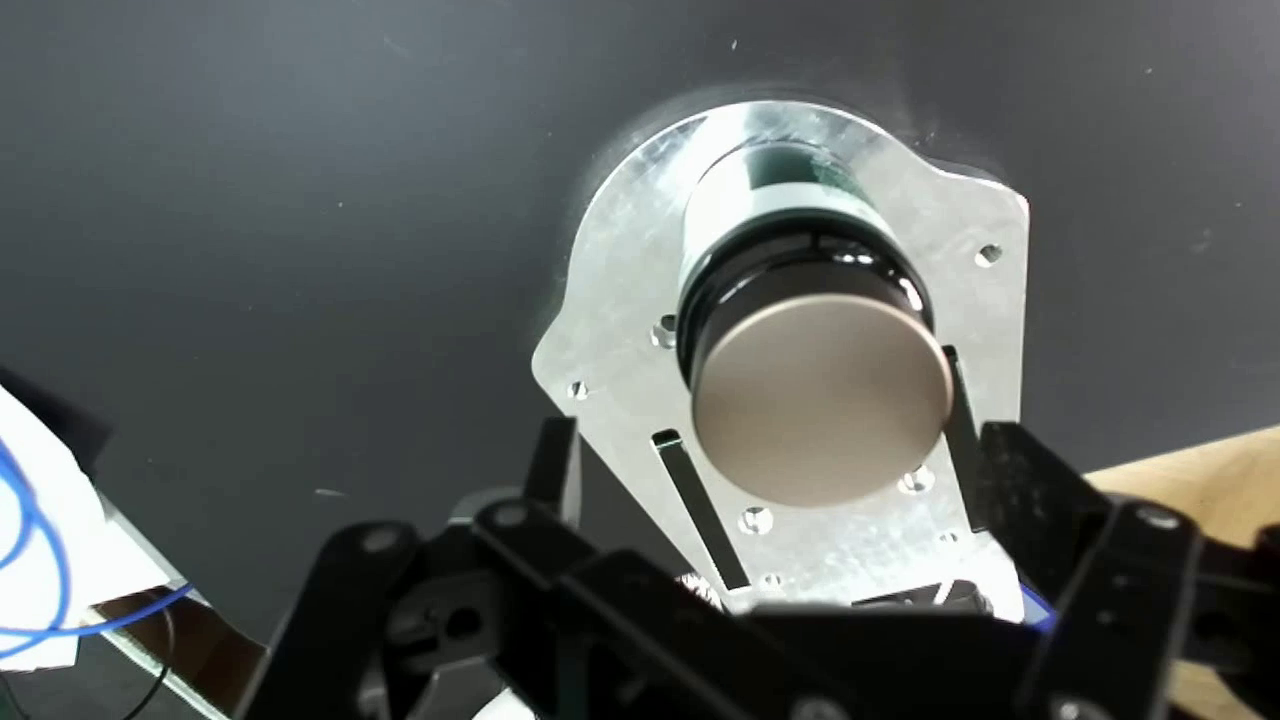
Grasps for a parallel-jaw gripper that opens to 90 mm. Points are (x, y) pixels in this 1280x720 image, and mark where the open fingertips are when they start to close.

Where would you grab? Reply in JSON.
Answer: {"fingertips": [[637, 374], [962, 297]]}

